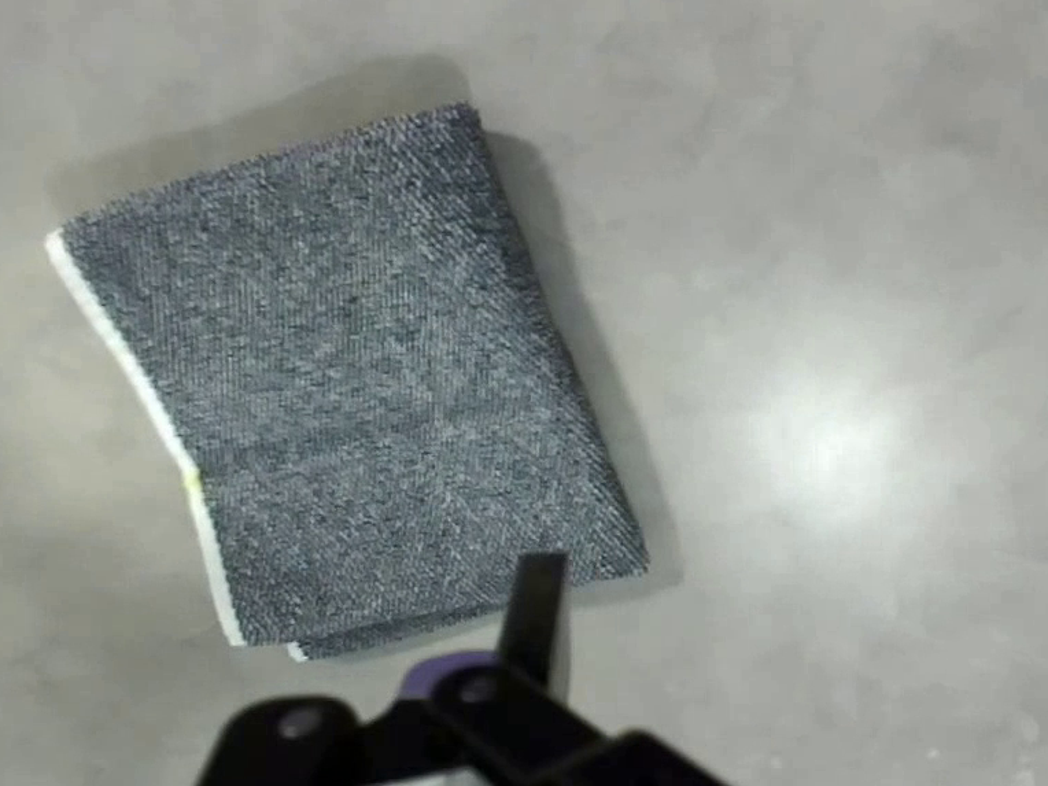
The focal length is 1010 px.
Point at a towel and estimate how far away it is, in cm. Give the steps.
Position in the image: (346, 390)
Edges: (252, 158), (440, 630)
Span in the image = sqrt((440 - 252)^2 + (630 - 158)^2) = 508 px
Actual span: about 25.3 cm
Distance = focal length * actual span / span in the image = 1010 * 25.3 / 508 = 50.3 cm
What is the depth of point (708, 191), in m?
0.479
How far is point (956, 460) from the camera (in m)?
0.537
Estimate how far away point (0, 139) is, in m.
0.466
